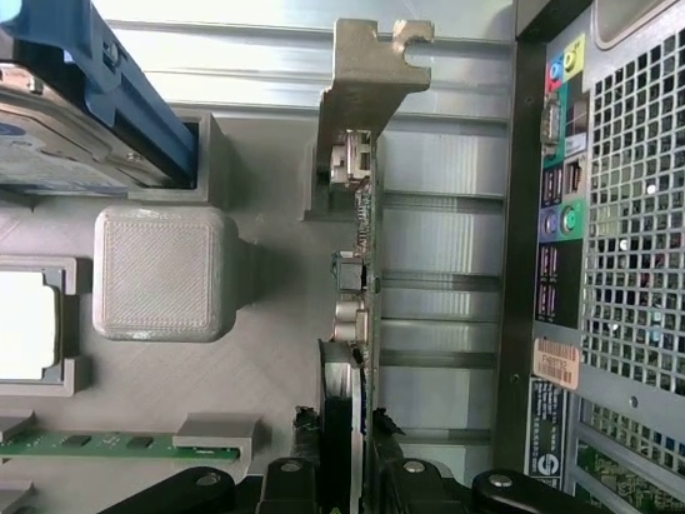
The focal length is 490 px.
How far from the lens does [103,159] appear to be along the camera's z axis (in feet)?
0.52

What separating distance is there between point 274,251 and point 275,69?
93mm

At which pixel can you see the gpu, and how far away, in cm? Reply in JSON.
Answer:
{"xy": [351, 285], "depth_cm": 15.5}

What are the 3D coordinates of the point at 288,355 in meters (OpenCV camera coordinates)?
(-0.027, 0.049, 0.243)

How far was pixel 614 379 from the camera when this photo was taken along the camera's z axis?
17.7 cm

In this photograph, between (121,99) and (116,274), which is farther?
(121,99)

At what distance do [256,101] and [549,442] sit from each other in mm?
221

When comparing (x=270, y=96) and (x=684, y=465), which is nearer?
(x=684, y=465)

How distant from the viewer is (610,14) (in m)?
0.20

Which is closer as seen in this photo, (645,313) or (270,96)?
(645,313)

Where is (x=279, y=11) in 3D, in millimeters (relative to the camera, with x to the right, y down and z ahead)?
(-32, -124, 252)

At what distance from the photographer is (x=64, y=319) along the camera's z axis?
0.734ft

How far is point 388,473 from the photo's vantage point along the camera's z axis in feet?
0.34

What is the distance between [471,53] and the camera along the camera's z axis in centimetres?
25.9

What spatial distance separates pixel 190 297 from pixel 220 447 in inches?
5.50

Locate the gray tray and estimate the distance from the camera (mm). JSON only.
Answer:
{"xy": [264, 368], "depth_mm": 242}

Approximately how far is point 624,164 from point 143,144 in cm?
16.6

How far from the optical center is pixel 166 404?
0.778 ft

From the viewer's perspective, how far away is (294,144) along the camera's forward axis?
24.6 cm
